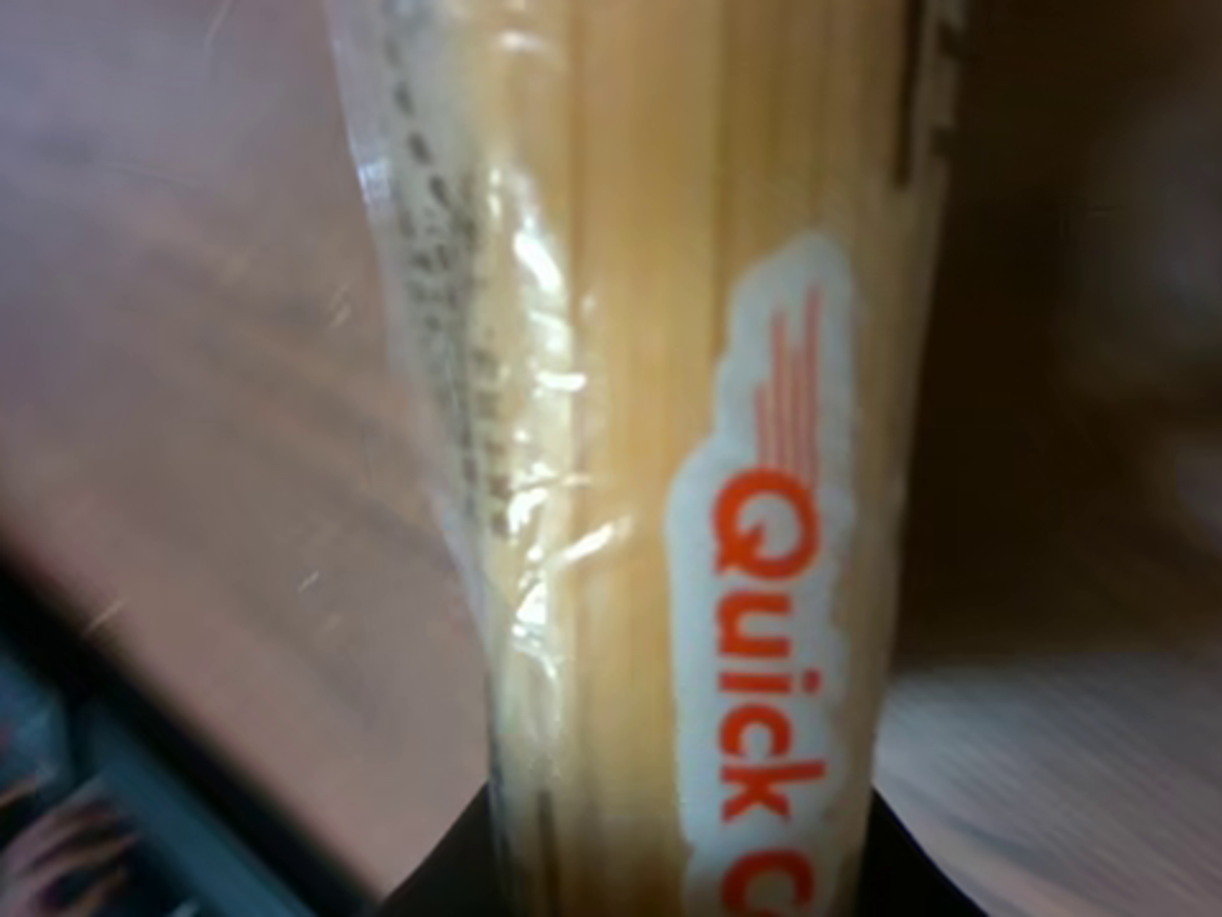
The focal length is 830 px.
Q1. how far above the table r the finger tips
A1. 2.1 inches

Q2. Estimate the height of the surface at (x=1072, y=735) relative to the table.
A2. 0.0 inches

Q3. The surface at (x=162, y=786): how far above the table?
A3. 0.6 inches

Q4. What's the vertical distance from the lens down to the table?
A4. 4.5 inches

